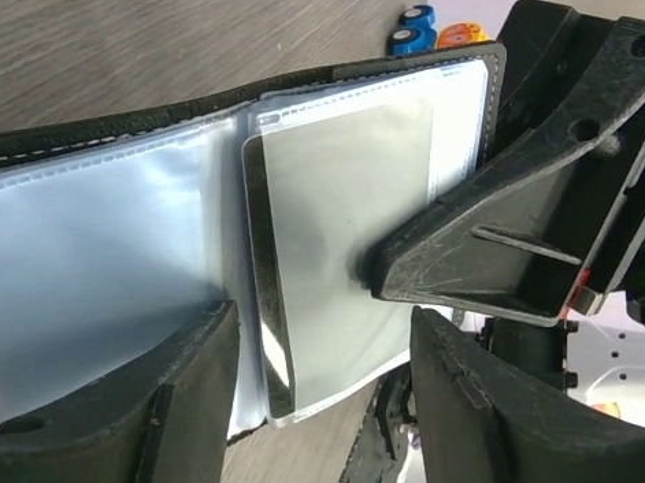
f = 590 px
Question: Which is the closer of the two, the point at (x=395, y=452) or the point at (x=329, y=43)?
Answer: the point at (x=329, y=43)

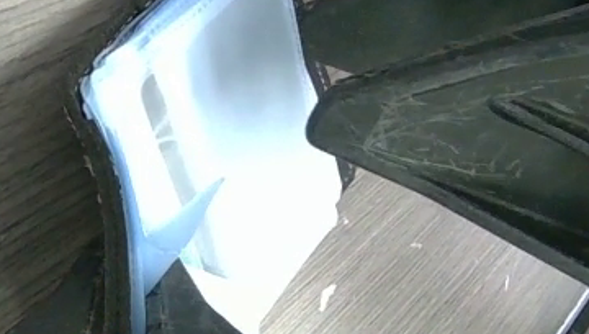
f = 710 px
Question: Which is the closer of the two, the point at (x=159, y=269) or the point at (x=542, y=252)?
Answer: the point at (x=159, y=269)

